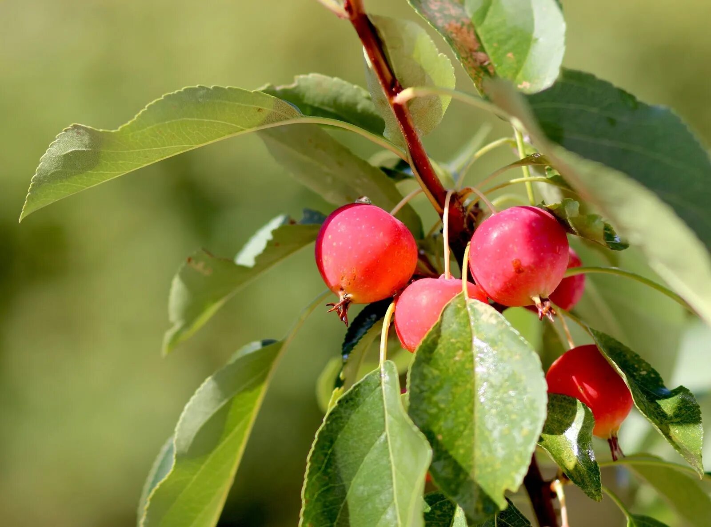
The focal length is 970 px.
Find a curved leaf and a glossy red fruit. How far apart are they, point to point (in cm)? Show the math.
Curved leaf: at (476, 403), depth ≈ 21.9 cm
Glossy red fruit: at (364, 255), depth ≈ 25.1 cm
Offset in the image plane ≈ 4.2 cm
Depth offset = 25.1 - 21.9 = 3.2 cm
Distance = √(offset in the image plane² + depth offset²) = √(4.2² + 3.2²) = 5.3 cm
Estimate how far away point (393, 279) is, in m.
0.257
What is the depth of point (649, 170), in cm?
20.9
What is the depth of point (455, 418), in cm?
21.7
